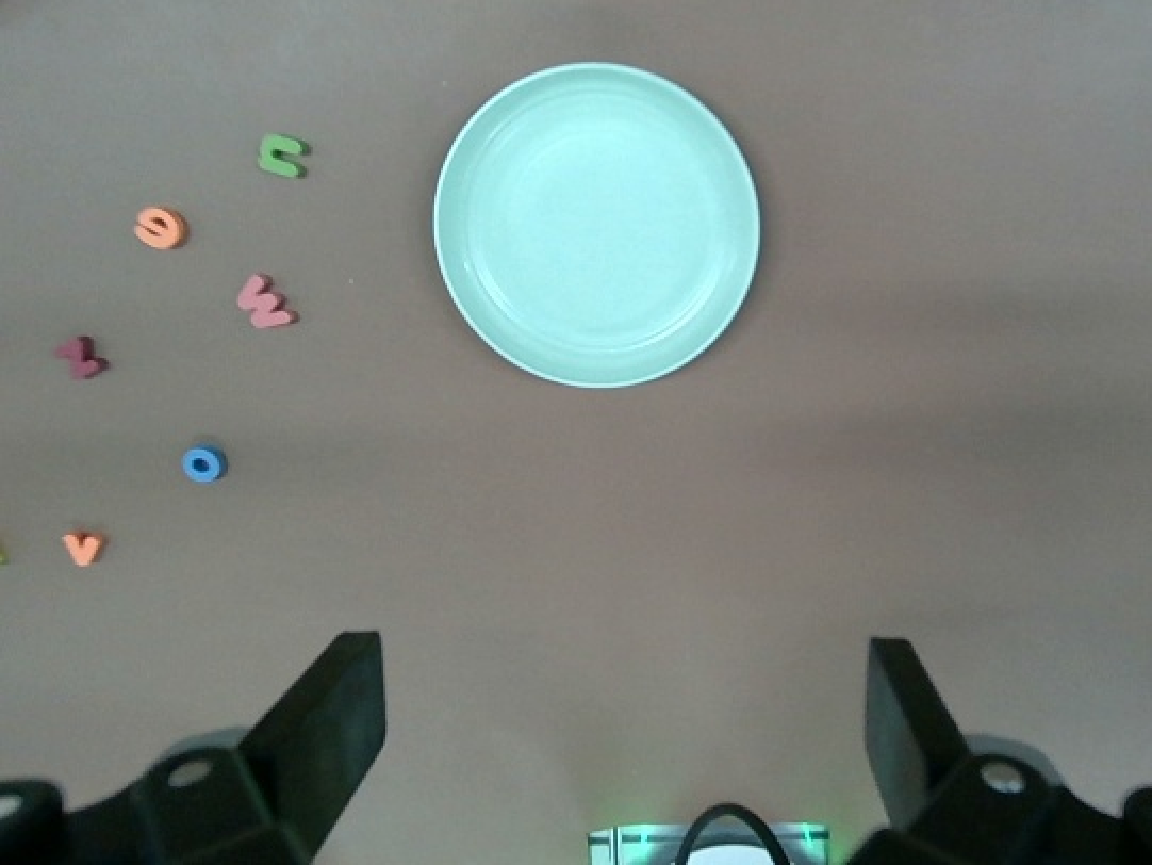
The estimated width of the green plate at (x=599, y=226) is 20 centimetres.
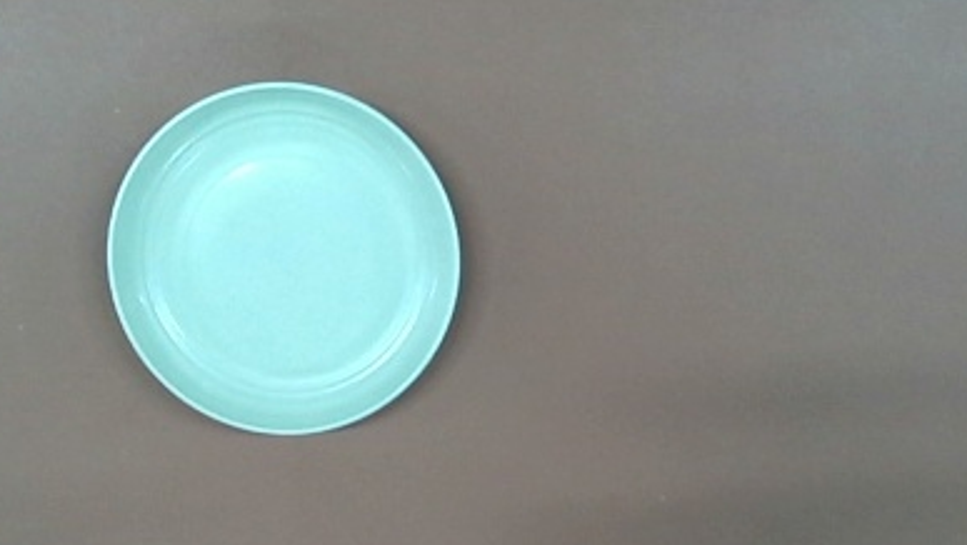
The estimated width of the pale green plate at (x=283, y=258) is 20 centimetres.
